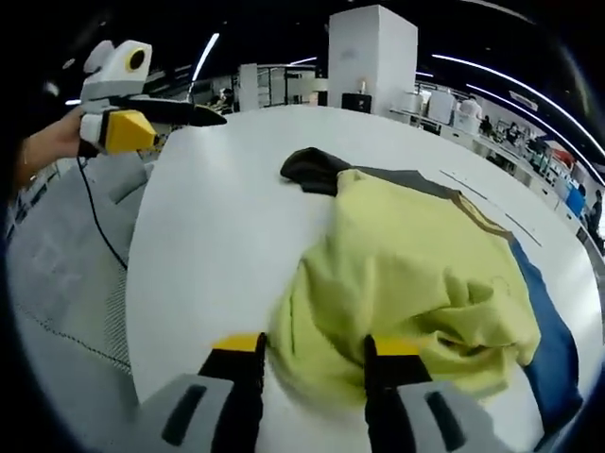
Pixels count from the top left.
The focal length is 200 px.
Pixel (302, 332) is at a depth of 0.12 meters.
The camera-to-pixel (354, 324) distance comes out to 0.11 meters.
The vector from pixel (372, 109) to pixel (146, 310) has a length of 2.83 meters.
